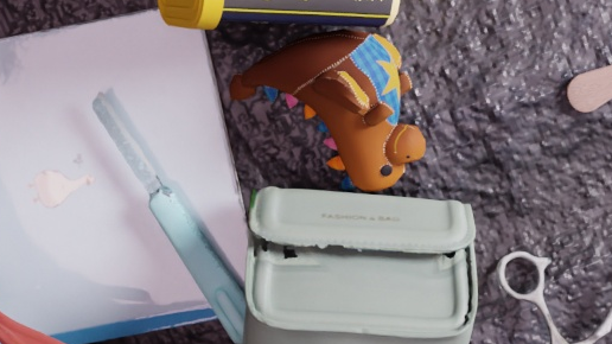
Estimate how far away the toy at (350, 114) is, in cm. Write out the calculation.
Edges: (275, 51), (421, 158)
Physical size: about 9.9 cm
Size in pixels = sqrt((421 - 275)^2 + (158 - 51)^2) = 181 px
Focal length: about 1090 px
Distance = focal length * physical size / size in pixels = 1090 * 9.9 / 181 = 59.6 cm
